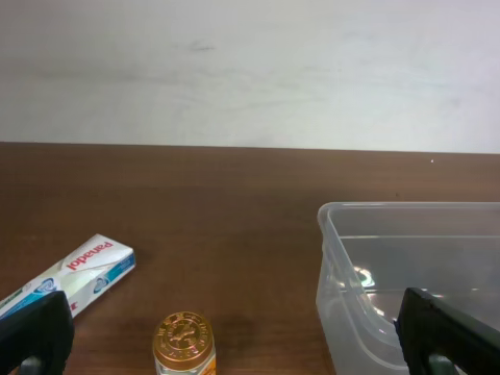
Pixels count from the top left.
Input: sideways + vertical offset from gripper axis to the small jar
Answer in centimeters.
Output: left: 3.6cm, down: 11.6cm
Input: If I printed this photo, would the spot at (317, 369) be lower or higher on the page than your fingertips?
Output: lower
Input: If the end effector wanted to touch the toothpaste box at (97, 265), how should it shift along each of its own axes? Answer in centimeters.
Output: left: 13.1cm, down: 12.9cm, forward: 17.7cm
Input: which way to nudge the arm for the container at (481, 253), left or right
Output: right
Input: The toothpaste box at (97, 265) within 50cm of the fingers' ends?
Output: yes
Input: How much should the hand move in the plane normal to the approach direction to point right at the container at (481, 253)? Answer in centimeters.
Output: right: 22.7cm, down: 12.1cm
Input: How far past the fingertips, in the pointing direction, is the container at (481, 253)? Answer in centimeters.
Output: roughly 18.5cm
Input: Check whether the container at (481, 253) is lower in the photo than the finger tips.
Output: no
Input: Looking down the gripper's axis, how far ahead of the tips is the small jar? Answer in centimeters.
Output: roughly 8.2cm
